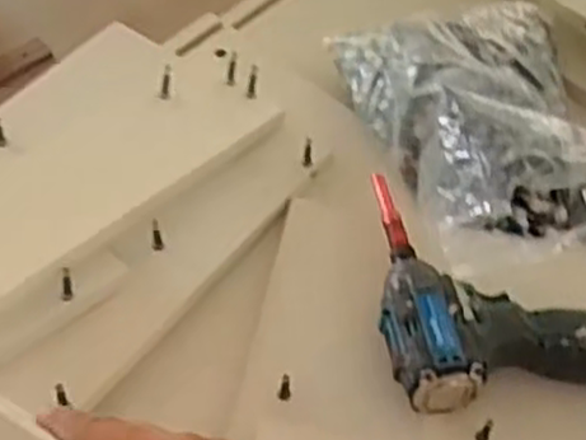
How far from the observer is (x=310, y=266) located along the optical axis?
2.446 feet

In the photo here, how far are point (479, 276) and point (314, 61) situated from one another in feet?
1.04

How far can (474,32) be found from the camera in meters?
0.85

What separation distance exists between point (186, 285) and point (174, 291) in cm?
1.1

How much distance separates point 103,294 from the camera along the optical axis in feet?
2.33

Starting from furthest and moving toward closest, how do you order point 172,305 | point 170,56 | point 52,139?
point 170,56 > point 52,139 > point 172,305

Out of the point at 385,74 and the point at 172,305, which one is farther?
the point at 385,74

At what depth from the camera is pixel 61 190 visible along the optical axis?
0.79 meters

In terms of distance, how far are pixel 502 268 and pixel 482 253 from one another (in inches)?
0.75

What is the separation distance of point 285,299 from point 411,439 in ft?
0.48

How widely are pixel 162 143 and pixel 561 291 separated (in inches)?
14.11

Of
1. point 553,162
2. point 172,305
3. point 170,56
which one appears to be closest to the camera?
point 553,162

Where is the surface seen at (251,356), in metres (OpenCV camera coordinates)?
(-0.031, 0.102, 0.701)

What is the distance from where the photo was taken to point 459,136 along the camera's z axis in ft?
2.32

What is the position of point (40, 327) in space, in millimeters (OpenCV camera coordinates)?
(-180, 76, 670)

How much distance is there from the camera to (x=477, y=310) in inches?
26.71

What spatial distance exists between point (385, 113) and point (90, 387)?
0.36 metres

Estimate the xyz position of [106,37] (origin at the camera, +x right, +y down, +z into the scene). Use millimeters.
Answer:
(-181, -177, 903)

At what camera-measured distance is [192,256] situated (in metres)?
0.75

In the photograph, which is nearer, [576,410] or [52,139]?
[576,410]

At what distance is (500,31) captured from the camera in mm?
872

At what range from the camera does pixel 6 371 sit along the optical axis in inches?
25.48

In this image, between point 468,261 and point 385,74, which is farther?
point 385,74
